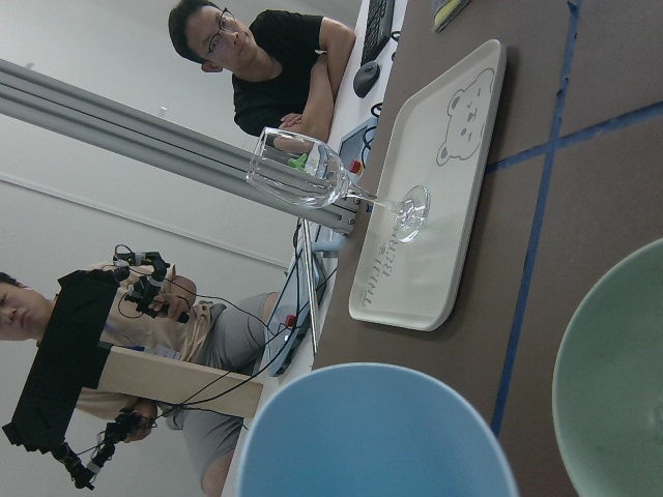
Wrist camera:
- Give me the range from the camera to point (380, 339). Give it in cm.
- 55cm.
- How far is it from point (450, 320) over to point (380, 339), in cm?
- 13cm.
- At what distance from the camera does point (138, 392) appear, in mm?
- 1187mm.
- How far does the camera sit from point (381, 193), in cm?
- 66cm.
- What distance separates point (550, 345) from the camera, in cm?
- 33cm.
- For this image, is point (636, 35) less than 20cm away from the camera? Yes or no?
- No.
